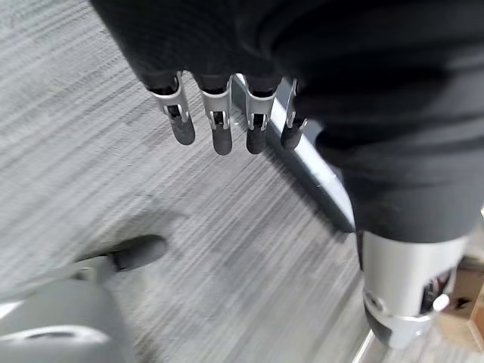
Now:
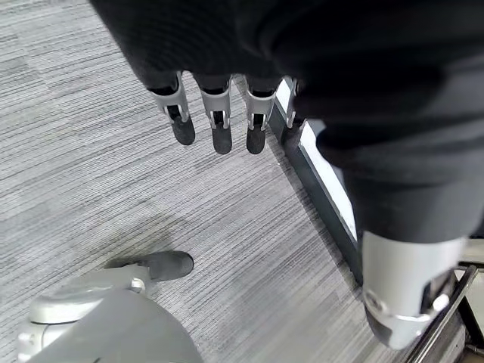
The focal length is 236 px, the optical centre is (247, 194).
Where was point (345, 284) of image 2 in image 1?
[324, 230]
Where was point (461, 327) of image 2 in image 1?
hidden
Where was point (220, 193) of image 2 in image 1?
[179, 167]
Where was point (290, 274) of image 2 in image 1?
[268, 232]
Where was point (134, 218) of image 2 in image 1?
[89, 210]
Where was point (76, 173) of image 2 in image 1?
[9, 176]
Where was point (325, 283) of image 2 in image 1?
[304, 234]
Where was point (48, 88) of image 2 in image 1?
out of view
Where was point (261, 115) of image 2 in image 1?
on the gripper
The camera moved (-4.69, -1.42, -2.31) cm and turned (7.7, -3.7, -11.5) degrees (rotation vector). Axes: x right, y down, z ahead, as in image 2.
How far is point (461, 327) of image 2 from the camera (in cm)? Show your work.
Same point in image 1: hidden, so can't triangulate
Depth ~ 74.8 cm
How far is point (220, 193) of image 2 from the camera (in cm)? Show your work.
Same point in image 1: (179, 167)
Lens distortion: small
Corrected for the turn = (179, 167) rotated by (-7.7, 3.7, 11.5) degrees = (199, 188)
Shift in x = 199 - 220 = -21 px
Pixels from centre = 199 - 247 = -48 px
Depth = (focal length * move right - pixels from centre * move ahead) / shift = (236 * (-4.69) - (-48) * (-2.31)) / (-21) = (-1106.84 - 110.88) / (-21) = -1217.72 / (-21) = 58.0 cm
